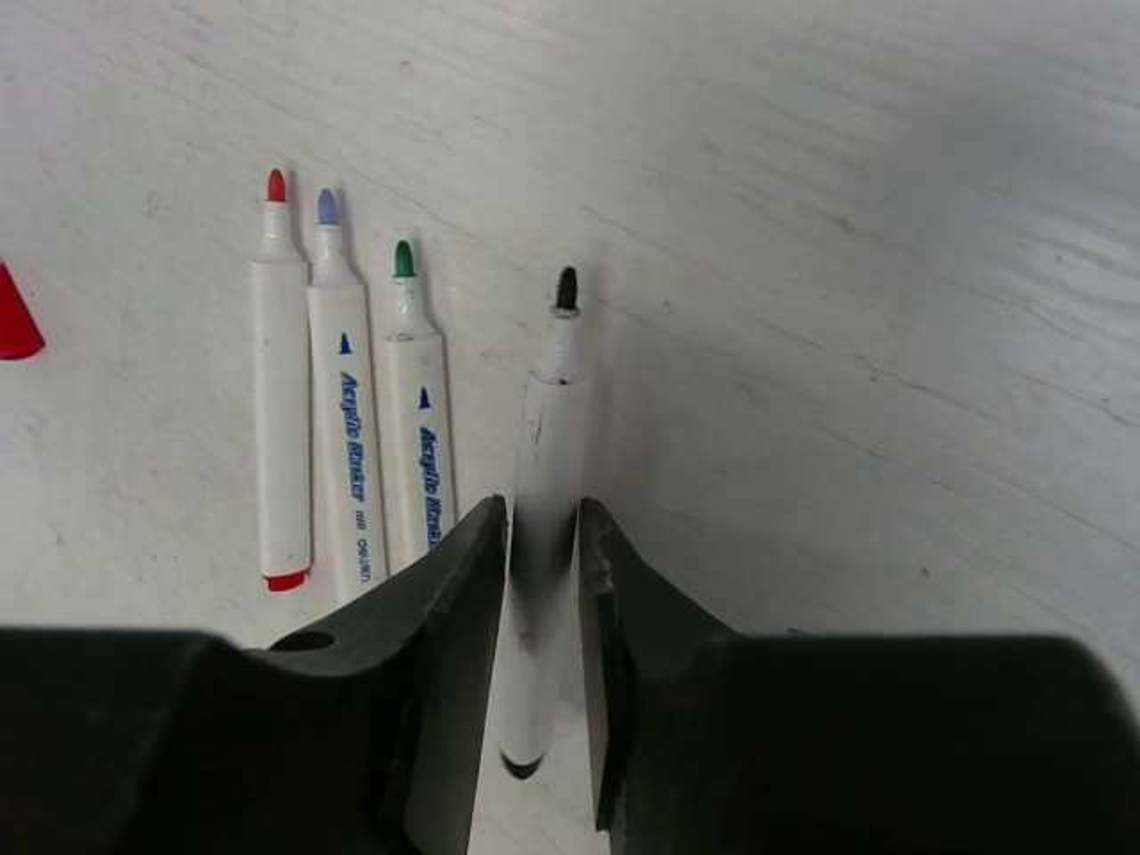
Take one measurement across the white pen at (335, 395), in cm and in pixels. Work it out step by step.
True span ≈ 1.3 cm
Opposite edges: (315, 398), (373, 392)
Apparent span = √((373 − 315)² + (398 − 392)²) = 58 px
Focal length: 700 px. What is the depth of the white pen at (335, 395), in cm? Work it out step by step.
Distance from the camera = focal length × true span / apparent span = 700 × 1.3 / 58 = 15.7 cm
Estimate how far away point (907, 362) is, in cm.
11.7
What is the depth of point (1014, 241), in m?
0.106
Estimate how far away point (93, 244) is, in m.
0.202
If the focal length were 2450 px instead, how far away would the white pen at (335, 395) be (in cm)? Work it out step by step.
Distance from the camera = focal length × true span / apparent span = 2450 × 1.3 / 58 = 54.9 cm
